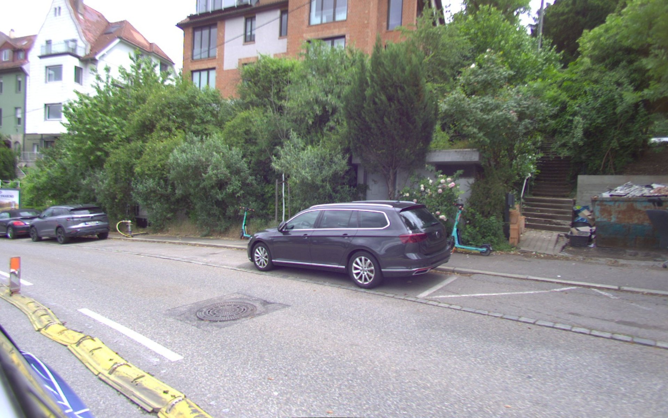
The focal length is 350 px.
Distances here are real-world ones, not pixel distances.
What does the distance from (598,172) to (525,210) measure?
345 cm

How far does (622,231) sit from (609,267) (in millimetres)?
2517

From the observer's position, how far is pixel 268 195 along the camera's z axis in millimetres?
14161

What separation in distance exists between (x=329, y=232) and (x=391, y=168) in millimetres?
3920

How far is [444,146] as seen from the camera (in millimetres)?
10701

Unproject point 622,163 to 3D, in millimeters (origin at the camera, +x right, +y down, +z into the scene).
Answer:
(10292, -1497, 12162)

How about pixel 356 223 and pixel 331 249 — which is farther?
pixel 331 249

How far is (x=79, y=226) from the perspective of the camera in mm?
14771

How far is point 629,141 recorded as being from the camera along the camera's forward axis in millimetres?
11812

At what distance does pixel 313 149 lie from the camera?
11.6 meters

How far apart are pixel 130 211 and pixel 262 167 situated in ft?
30.6

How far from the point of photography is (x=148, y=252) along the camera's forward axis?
38.2ft

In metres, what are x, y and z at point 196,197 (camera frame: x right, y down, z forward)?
(-5.42, -0.42, 14.23)

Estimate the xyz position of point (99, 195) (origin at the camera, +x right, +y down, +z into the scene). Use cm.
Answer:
(-1364, -74, 2062)

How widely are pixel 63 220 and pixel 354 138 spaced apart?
12.9 meters

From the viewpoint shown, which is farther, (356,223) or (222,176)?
(222,176)

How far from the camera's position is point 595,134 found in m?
12.4

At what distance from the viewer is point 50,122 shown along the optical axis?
109ft

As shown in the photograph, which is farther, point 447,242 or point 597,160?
point 597,160

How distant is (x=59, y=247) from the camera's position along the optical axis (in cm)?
1428

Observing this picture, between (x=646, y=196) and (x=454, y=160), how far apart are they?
13.8 feet

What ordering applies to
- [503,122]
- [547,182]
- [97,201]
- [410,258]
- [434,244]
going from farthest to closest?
1. [97,201]
2. [547,182]
3. [503,122]
4. [434,244]
5. [410,258]

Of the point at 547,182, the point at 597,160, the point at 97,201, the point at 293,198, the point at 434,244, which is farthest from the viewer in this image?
the point at 97,201
